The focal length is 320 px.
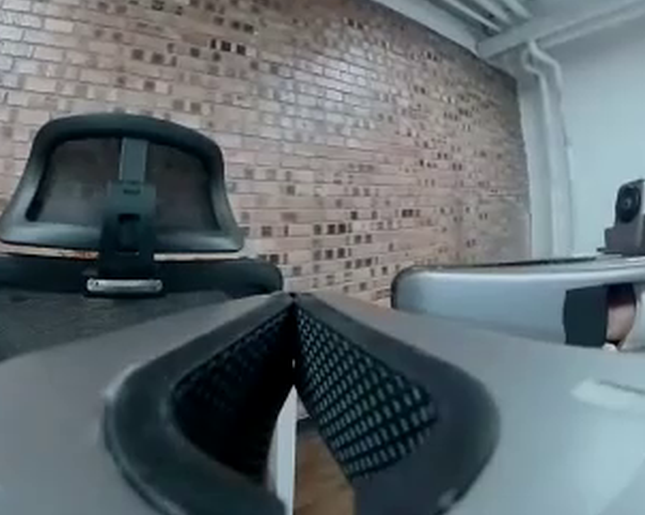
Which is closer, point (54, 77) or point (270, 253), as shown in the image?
point (54, 77)

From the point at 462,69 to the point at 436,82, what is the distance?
1.575 feet

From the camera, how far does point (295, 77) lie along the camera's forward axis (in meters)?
1.375

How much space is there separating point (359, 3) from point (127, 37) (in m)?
1.419

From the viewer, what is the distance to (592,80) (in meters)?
2.213

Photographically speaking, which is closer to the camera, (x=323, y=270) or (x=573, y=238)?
(x=323, y=270)

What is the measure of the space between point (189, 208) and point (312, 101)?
1.231 m

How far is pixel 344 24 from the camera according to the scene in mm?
1507

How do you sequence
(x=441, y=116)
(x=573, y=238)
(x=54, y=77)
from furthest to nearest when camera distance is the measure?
(x=573, y=238) → (x=441, y=116) → (x=54, y=77)

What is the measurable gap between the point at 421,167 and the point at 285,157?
3.280 feet

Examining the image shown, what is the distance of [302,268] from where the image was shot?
1534mm

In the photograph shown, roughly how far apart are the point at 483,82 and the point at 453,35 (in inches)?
21.76

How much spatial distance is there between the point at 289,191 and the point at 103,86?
0.898 meters

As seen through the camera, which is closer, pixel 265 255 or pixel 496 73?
pixel 265 255

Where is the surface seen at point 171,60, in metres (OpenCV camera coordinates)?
(-0.614, -0.755, 1.036)

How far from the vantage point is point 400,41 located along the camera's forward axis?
1.783 metres

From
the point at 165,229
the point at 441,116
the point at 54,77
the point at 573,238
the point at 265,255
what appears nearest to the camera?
the point at 165,229

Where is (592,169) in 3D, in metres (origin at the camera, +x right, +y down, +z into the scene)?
(2.465, -0.590, 2.438)

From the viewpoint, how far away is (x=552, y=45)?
2141mm

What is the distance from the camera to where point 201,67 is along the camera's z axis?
1.111m

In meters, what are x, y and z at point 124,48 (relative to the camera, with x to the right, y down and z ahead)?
(-0.775, -0.755, 0.919)

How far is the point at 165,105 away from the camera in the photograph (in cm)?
106.4

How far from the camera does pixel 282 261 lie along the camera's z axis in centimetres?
146.8
